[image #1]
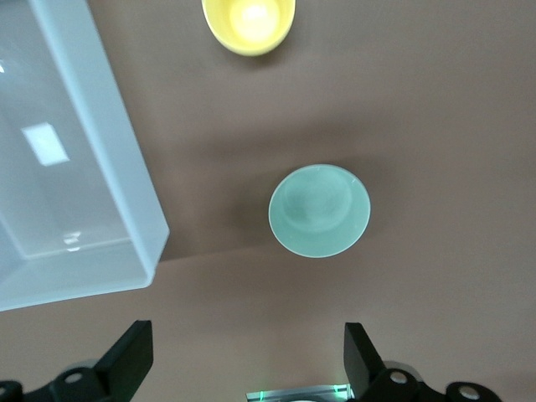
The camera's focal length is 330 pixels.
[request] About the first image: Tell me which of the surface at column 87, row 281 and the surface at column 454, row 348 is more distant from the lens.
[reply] the surface at column 454, row 348
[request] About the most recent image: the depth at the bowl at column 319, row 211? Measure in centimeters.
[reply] 43.6cm
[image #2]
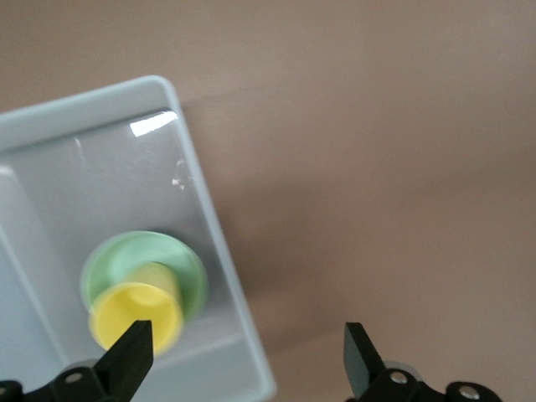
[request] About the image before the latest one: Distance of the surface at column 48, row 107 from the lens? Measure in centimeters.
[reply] 38.0cm
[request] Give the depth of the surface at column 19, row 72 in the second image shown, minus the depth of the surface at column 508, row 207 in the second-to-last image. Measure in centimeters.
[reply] -11.4cm
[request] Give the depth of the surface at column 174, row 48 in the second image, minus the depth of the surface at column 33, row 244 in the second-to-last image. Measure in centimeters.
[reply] -11.8cm
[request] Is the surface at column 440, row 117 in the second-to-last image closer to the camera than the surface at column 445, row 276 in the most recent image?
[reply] yes
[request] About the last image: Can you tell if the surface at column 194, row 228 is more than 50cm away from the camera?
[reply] no
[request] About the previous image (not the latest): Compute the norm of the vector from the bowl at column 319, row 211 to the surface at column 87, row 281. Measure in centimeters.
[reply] 30.4cm
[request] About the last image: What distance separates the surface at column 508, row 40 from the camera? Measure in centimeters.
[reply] 40.8cm
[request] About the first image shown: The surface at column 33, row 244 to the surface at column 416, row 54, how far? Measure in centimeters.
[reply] 55.6cm
